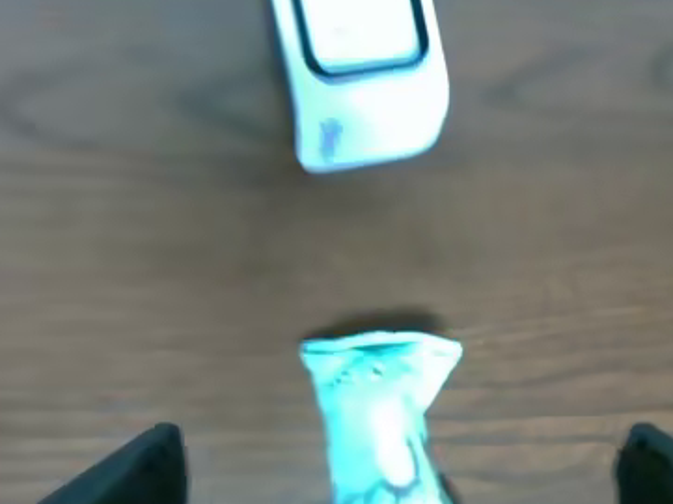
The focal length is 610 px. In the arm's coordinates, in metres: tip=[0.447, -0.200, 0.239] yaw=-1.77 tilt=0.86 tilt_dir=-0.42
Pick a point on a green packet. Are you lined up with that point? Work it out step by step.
Green packet: pixel (379, 372)
Spot straight below the gripper: (282, 476)
Gap right in the picture ≈ 0.042 m
Gap up in the picture ≈ 0.049 m
Picture right, in the arm's axes = (cos(yaw), sin(yaw)) = (cos(-1.77), sin(-1.77)) = (-0.198, -0.980)
Picture up, in the arm's axes = (-sin(yaw), cos(yaw)) = (0.980, -0.198)
Move = gap right × picture right + gap up × picture up = 0.042 × (-0.198, -0.980) + 0.049 × (0.980, -0.198) = (0.040, -0.051) m
New position = tip + move = (0.447, -0.200) + (0.040, -0.051) = (0.487, -0.251) m
Distance to move = √(0.040² + (-0.051)²) = 0.065 m
Lined up (within 0.02 m)? 0.065 ≥ 0.02, so no
